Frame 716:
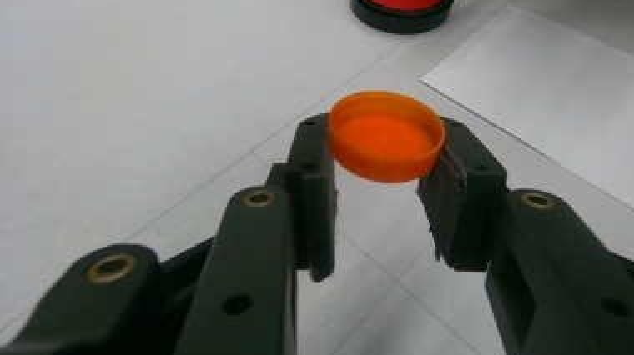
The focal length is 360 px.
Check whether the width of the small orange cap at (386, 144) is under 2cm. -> No
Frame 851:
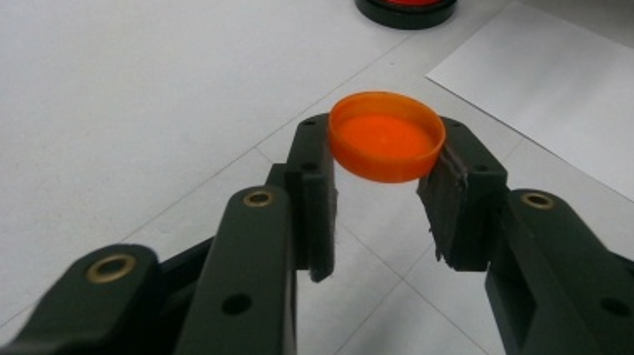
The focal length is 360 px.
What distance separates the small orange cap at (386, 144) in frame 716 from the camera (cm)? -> 10.1
